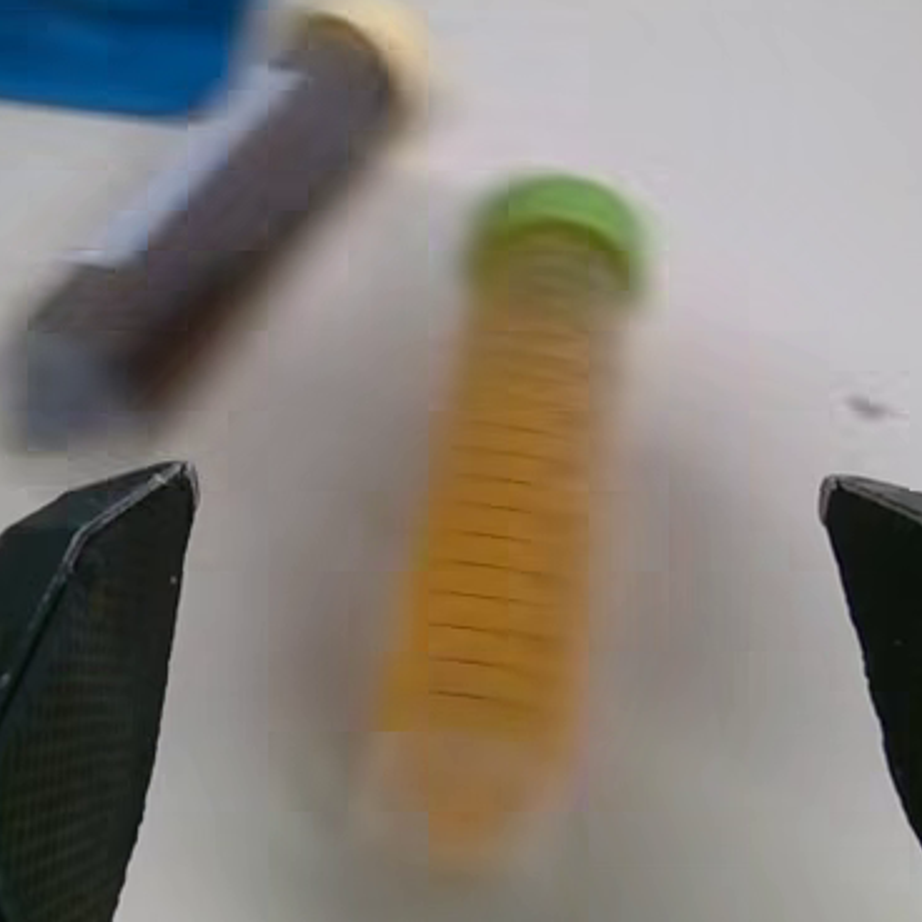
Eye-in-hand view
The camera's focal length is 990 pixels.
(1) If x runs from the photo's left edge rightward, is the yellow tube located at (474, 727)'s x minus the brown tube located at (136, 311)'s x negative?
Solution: no
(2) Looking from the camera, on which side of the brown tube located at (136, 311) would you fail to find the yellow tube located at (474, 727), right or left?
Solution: left
